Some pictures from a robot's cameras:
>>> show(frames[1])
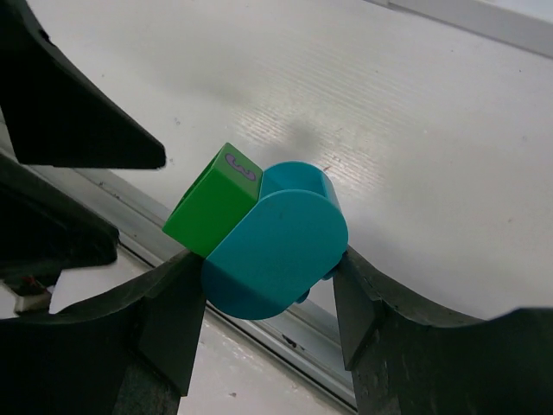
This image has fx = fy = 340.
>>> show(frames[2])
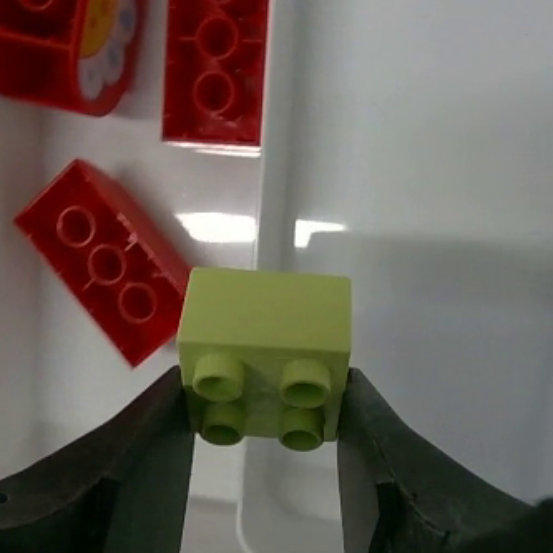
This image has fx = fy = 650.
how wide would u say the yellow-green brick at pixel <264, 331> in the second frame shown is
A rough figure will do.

3cm.

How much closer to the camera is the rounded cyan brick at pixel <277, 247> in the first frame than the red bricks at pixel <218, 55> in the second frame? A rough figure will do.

8cm.

